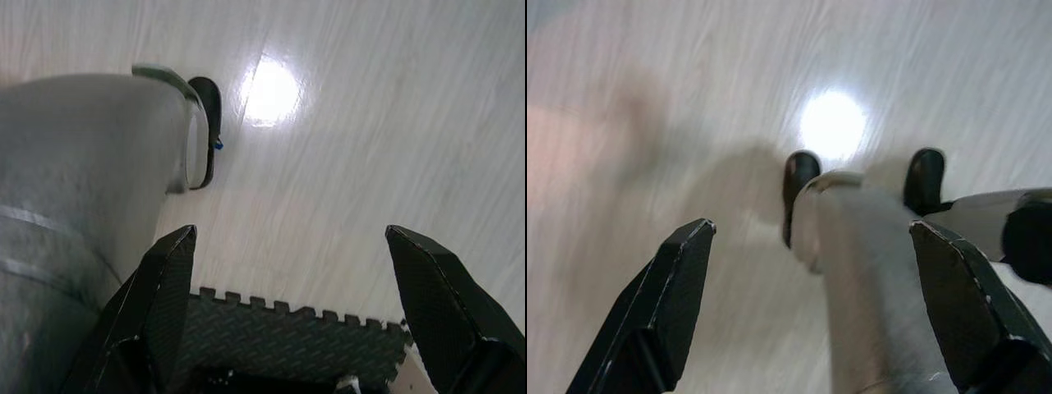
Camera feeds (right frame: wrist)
Q: Please tell me the depth of the pale floor seen at column 692, row 97 as seen from the camera. (Unit: cm)
A: 59.8
Q: What's the camera depth reading for the spot at column 997, row 177 in cm?
A: 68.7
Q: The pale floor seen at column 692, row 97 from the spot at column 997, row 177, distance in cm?
A: 62.7
Q: camera to the spot at column 565, row 267 distance pls
(Unit: cm)
A: 63.2
Q: Depth reading at the spot at column 925, row 82 in cm?
A: 63.6
Q: I want to know how far the spot at column 583, row 134 is from the spot at column 1033, row 139. (Unit: cm)
A: 88.1
Q: Give the depth of the spot at column 693, row 63 relative to the camera. (Unit: cm)
A: 59.0
Q: Give me the depth of the spot at column 759, row 306. (Unit: cm)
A: 68.5
